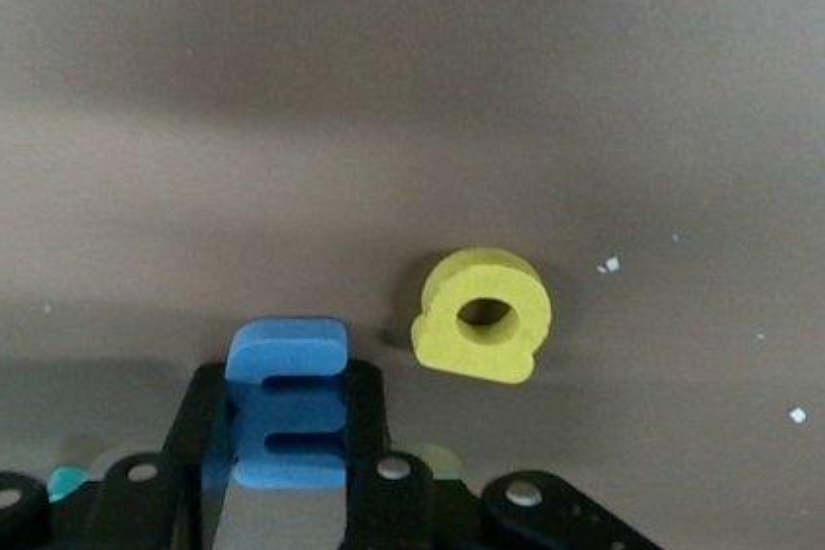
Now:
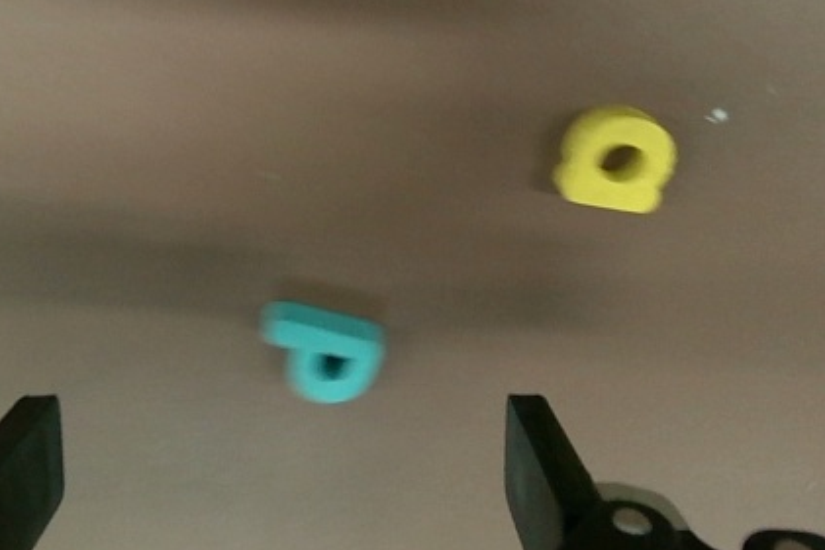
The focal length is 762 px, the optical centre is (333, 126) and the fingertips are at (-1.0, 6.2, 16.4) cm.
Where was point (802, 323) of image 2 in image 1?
[718, 523]
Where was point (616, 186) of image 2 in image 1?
[480, 349]
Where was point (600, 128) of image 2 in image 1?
[462, 277]
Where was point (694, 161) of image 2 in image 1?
[575, 320]
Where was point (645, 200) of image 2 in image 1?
[514, 368]
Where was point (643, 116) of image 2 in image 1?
[520, 264]
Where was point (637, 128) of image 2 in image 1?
[507, 279]
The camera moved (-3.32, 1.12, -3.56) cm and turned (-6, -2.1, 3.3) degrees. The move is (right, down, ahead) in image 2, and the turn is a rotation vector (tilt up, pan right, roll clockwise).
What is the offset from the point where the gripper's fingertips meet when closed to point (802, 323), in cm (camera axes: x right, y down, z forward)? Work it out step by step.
In image 1: (718, 523)
Lens distortion: small
With the camera's turn undone = (718, 523) rotated by (6, 2.1, -3.3) degrees = (755, 411)
Shift in y = 411 − 323 = 88 px
Pixels from centre = 411 − 126 = 285 px
Depth = (focal length × move down − pixels from centre × move ahead) ÷ shift = (762 × 1.12 − 285 × (-3.56)) ÷ 88 = (853.44 − (-1014.6)) ÷ 88 = 1868.04 ÷ 88 = 21.2 cm
Right of the camera ≈ 13.2 cm
Down from the camera ≈ 5.6 cm
Offset = (right, down, depth) − fingertips = (13.2, 5.6, 21.2) − (-1.0, 6.2, 16.4) = (14.2, -0.6, 4.8) cm
If I closed now, would that point be between the fingertips? no
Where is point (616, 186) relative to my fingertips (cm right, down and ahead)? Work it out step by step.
In image 1: (480, 349)
Lens distortion: small
With the camera's turn undone = (480, 349) rotated by (6, 2.1, -3.3) degrees = (515, 257)
Shift in x = 515 − 616 = -101 px
Pixels from centre = 515 − 333 = 182 px
Depth = (focal length × move right − pixels from centre × move ahead) ÷ shift = (762 × (-3.32) − 182 × (-3.56)) ÷ (-101) = (-2529.84 − (-647.92)) ÷ (-101) = -1881.92 ÷ (-101) = 18.6 cm
Right of the camera = (x − centre x) × depth ÷ focal length = (616 − 333) × 18.6 ÷ 762 = 6.9 cm
Down from the camera = (y − centre y) × depth ÷ focal length = (186 − 126) × 18.6 ÷ 762 = 1.5 cm
Offset = (right, down, depth) − fingertips = (6.9, 1.5, 18.6) − (-1.0, 6.2, 16.4) = (7.9, -4.7, 2.2) cm
If I closed now, would that point be between the fingertips? no
